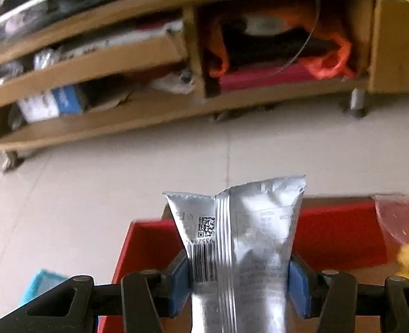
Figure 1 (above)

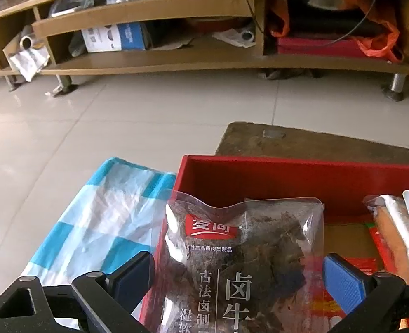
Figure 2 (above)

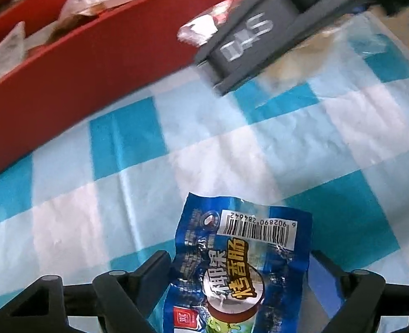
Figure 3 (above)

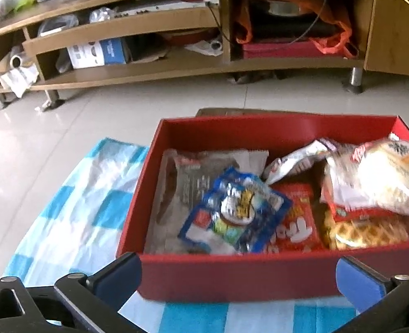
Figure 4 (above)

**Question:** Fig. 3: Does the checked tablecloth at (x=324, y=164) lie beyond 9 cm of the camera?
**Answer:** Yes

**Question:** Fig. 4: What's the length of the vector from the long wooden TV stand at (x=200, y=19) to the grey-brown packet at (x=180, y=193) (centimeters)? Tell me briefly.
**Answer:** About 62.2 cm.

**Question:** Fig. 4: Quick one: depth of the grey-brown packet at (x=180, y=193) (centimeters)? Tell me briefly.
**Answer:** Estimated at 28.7 cm.

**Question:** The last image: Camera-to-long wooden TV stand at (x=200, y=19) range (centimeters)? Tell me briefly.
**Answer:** About 75.3 cm from the camera.

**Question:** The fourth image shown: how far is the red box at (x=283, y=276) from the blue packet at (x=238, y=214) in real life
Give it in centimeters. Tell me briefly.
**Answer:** Around 6.6 cm.

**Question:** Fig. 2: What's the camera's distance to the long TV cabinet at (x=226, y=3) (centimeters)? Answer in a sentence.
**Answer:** I'd say 63.5 cm.

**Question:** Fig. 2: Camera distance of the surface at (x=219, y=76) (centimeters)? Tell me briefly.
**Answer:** About 93.8 cm from the camera.

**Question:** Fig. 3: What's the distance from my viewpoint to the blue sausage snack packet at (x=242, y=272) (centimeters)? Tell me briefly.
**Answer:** Depth: 13.4 cm.

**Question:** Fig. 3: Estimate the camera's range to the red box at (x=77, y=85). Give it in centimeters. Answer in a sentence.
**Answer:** I'd say 21.6 cm.

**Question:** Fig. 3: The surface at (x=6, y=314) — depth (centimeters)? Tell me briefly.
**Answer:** 6.7 cm.

